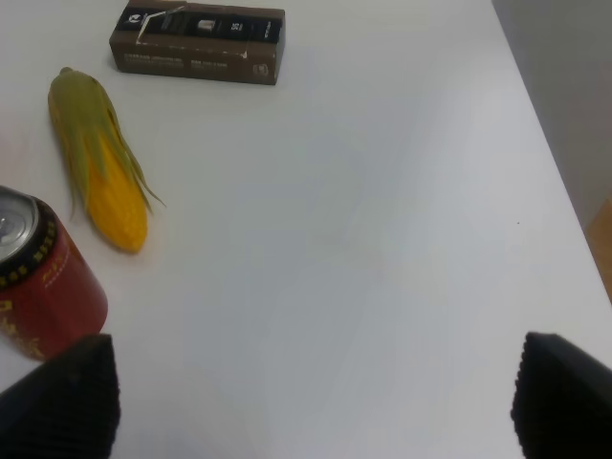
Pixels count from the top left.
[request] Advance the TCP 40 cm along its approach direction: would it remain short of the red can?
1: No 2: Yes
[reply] 1: No
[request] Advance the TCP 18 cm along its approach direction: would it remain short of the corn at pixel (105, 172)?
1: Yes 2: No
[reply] 1: Yes
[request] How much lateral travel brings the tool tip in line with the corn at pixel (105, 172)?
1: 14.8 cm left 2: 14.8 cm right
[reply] 1: 14.8 cm left
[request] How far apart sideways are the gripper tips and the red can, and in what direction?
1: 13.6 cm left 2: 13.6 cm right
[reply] 1: 13.6 cm left
